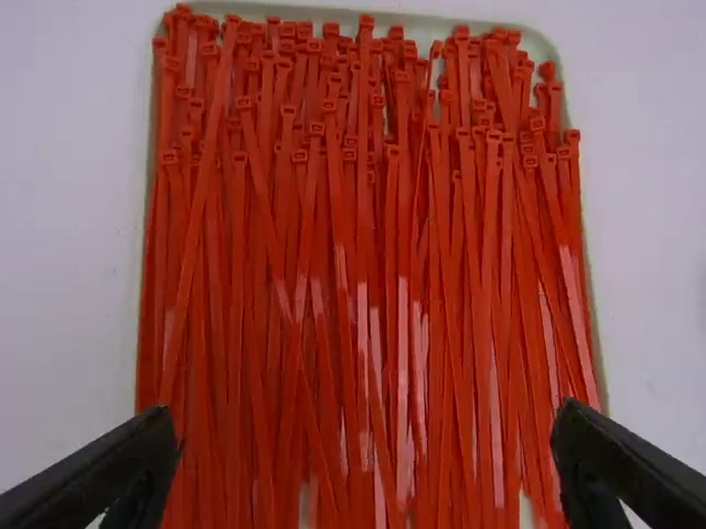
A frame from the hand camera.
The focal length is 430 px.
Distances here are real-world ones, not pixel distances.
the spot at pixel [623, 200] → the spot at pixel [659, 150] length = 0.052 meters
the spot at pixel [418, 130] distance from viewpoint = 0.263 meters
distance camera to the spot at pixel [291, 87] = 0.259 meters
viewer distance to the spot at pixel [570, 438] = 0.087 meters
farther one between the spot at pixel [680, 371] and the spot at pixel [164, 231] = the spot at pixel [680, 371]
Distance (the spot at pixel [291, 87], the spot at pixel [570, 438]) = 0.240 meters
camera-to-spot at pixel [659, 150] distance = 0.305 meters
